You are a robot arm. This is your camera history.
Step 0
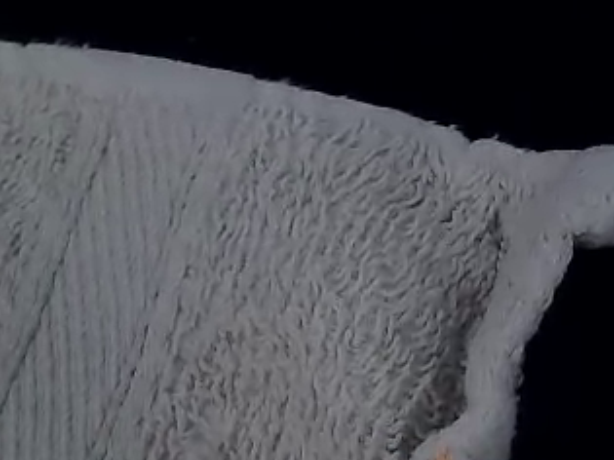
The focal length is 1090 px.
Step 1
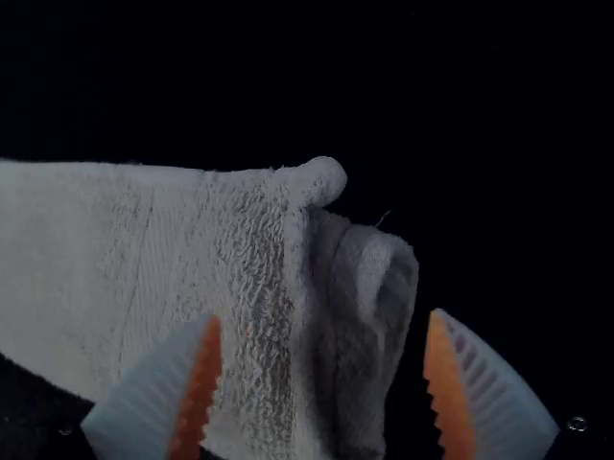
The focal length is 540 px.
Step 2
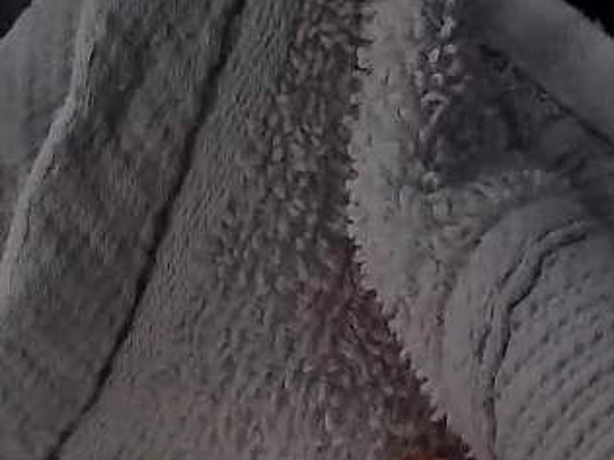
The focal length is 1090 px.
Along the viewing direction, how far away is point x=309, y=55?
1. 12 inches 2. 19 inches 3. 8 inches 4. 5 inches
4
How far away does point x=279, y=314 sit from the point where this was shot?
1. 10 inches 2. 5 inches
2
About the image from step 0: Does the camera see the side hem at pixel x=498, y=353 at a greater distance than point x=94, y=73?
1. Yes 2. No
2
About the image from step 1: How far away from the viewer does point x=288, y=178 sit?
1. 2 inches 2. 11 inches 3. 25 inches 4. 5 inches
4
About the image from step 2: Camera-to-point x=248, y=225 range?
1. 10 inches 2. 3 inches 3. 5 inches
3
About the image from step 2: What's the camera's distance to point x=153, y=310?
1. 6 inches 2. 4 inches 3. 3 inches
1
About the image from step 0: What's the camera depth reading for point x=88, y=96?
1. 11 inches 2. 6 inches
2
